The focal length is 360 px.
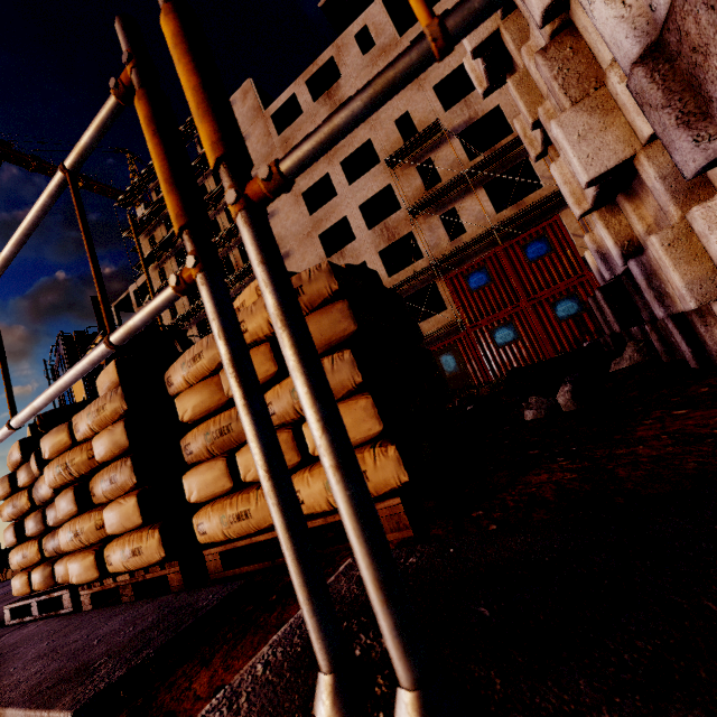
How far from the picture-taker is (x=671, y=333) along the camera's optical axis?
232 cm

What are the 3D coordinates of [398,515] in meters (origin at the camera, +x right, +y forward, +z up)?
(0.15, 1.32, -0.58)

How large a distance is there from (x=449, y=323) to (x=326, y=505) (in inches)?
852

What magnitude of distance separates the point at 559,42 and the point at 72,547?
3.96m

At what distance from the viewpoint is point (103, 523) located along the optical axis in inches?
81.7

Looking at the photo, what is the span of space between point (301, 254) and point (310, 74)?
14.4m

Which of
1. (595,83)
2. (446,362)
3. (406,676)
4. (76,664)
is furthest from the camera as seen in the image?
(446,362)

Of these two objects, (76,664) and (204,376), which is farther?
(204,376)

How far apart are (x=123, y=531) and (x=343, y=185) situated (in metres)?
29.3

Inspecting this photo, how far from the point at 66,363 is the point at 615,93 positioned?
8.64 metres

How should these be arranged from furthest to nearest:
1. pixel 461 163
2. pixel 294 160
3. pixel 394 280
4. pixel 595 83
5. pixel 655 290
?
pixel 394 280 → pixel 461 163 → pixel 655 290 → pixel 595 83 → pixel 294 160

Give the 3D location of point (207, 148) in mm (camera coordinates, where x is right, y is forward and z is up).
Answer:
(-252, 599, 351)

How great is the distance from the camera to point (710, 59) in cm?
88

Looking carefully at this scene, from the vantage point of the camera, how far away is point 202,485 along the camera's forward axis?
1.75 metres

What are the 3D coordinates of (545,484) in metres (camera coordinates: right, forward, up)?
(0.67, 1.30, -0.46)

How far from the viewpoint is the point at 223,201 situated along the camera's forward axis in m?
33.6

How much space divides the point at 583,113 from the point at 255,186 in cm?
198

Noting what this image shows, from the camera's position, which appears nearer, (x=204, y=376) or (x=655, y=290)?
(x=204, y=376)

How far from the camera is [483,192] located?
22.8m

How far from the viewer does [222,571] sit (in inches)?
68.8

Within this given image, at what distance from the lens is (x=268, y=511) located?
63.5 inches

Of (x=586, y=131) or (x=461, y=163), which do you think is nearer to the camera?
(x=586, y=131)

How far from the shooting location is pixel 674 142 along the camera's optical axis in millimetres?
1057
